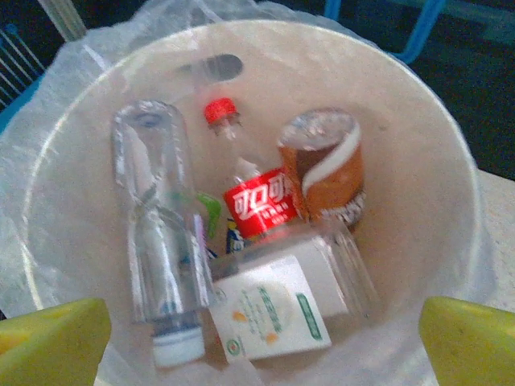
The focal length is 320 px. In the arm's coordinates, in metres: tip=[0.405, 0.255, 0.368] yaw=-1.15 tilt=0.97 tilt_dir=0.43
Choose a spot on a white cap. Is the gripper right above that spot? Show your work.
White cap: at (179, 348)
Where the gripper would land: (266, 345)
Gap right in the picture ≈ -0.052 m
Gap up in the picture ≈ -0.004 m
Picture right, in the arm's axes = (cos(yaw), sin(yaw)) = (cos(-1.15), sin(-1.15)) = (0.408, -0.913)
Picture up, in the arm's axes = (-sin(yaw), cos(yaw)) = (0.913, 0.408)
Move = gap right × picture right + gap up × picture up = -0.052 × (0.408, -0.913) + (-0.004) × (0.913, 0.408) = (-0.025, 0.046) m
Goal = tip + move = (0.405, 0.255) + (-0.025, 0.046) = (0.380, 0.301) m
Length of the move = √((-0.025)² + 0.046²) = 0.052 m
Lined up (within 0.02 m)? 0.052 ≥ 0.02, so no
